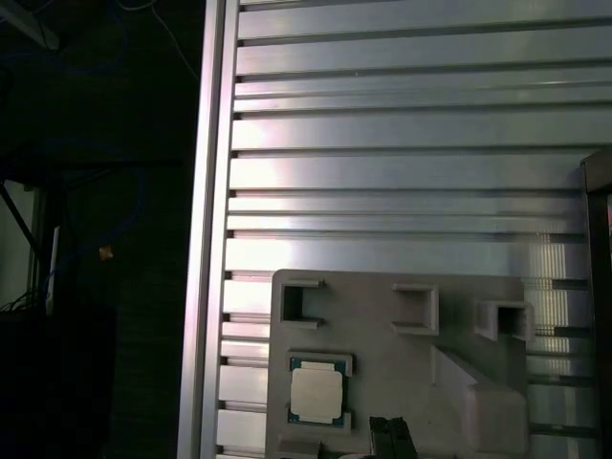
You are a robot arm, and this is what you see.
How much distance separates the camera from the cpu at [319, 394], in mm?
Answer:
It's roughly 327 mm from the lens.
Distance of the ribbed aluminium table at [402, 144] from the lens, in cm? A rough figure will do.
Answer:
Depth: 35 cm.
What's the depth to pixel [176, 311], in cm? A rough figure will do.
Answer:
Its depth is about 118 cm.
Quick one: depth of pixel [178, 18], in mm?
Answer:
I'd say 1313 mm.
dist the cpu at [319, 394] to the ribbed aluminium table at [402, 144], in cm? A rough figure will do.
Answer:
The distance is about 23 cm.
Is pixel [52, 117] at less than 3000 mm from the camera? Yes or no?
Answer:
yes
